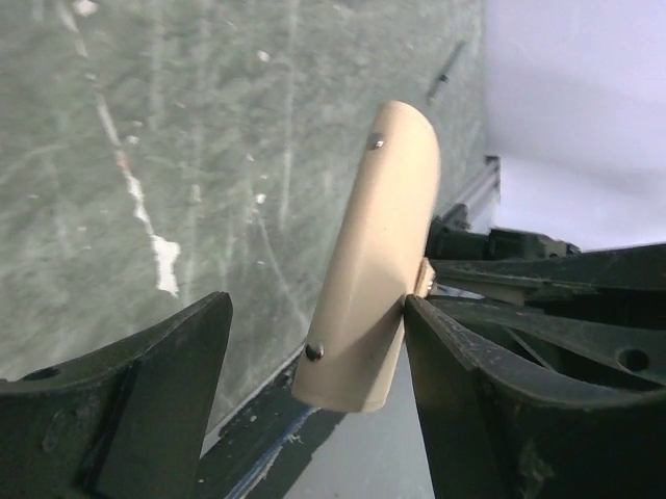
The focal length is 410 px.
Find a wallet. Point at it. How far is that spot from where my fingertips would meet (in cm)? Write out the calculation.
Where the fingertips would meet: at (335, 303), depth ≈ 14.9 cm
Wallet: at (380, 250), depth ≈ 13.5 cm
Ahead = object depth − fingertip depth = 13.5 − 14.9 = -1.4 cm
Right of the fingertips ≈ 1.5 cm
Down from the fingertips ≈ -1.9 cm
Straight-line distance = √(ahead² + right² + down²) = √((-1.4)² + 1.5² + (-1.9)²) = 2.8 cm
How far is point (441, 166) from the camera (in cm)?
54.5
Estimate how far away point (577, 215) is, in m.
0.707
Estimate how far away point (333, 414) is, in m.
0.398
